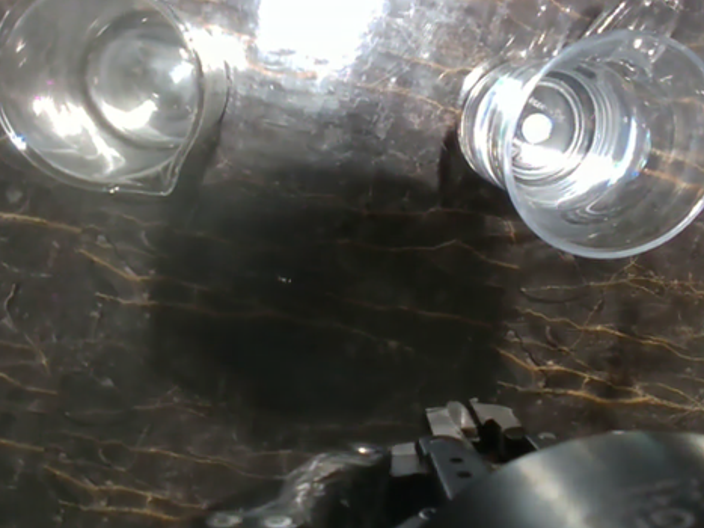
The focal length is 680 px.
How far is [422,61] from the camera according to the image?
388mm

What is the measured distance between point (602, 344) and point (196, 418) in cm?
26.6

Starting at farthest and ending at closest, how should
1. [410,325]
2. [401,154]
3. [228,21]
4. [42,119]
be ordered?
[410,325] > [401,154] > [228,21] > [42,119]

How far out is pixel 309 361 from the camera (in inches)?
17.06

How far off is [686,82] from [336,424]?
284mm

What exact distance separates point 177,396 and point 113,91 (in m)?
0.19

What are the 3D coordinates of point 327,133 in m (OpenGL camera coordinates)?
(-0.014, 0.076, -0.396)

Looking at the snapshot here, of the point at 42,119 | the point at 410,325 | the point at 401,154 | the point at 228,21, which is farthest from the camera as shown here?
the point at 410,325

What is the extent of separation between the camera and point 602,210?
341 millimetres

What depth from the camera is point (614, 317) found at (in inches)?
17.29

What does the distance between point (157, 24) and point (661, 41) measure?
0.823ft

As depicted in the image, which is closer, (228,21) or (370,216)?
(228,21)

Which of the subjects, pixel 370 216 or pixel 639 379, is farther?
pixel 639 379

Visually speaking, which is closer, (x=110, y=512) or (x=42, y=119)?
(x=42, y=119)

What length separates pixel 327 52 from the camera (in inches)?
15.09

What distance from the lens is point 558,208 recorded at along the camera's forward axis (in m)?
0.35

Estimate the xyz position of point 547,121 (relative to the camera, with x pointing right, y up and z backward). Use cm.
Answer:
(10.8, 7.9, -37.9)

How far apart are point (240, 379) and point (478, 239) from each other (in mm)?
174

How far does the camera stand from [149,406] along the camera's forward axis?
0.43 metres

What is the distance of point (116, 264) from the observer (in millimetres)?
408

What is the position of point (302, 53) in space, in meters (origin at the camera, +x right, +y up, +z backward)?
(-0.028, 0.117, -0.383)

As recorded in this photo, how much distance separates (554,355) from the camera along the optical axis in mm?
443

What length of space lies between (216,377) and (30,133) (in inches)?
7.83
